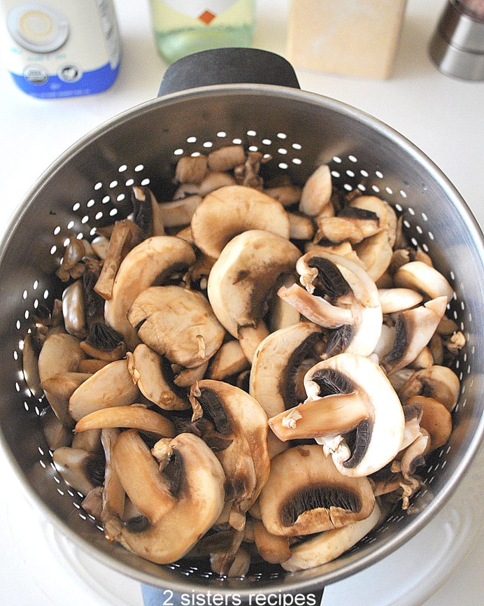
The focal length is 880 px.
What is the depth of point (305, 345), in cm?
39.8
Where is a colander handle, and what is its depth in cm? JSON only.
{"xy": [228, 70], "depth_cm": 41.3}
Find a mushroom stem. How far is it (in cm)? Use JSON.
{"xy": [320, 418], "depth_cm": 36.5}
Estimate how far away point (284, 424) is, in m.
0.36
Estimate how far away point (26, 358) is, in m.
0.40
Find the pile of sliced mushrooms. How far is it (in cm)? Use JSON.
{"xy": [245, 367], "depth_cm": 41.3}
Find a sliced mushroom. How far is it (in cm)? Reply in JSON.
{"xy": [241, 436], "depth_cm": 37.1}
